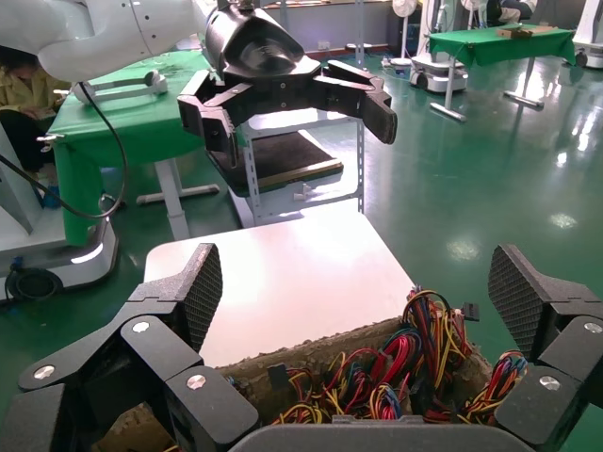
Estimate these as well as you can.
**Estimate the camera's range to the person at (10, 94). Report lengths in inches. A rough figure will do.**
That's 74 in.

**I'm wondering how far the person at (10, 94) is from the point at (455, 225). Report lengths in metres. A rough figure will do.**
I'd say 2.11 m.

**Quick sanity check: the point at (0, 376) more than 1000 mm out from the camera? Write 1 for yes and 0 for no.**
1

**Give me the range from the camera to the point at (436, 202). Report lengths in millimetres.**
About 2143 mm from the camera.

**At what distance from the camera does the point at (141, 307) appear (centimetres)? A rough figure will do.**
It's 11 cm away.

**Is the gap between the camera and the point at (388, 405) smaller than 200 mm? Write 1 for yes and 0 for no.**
0

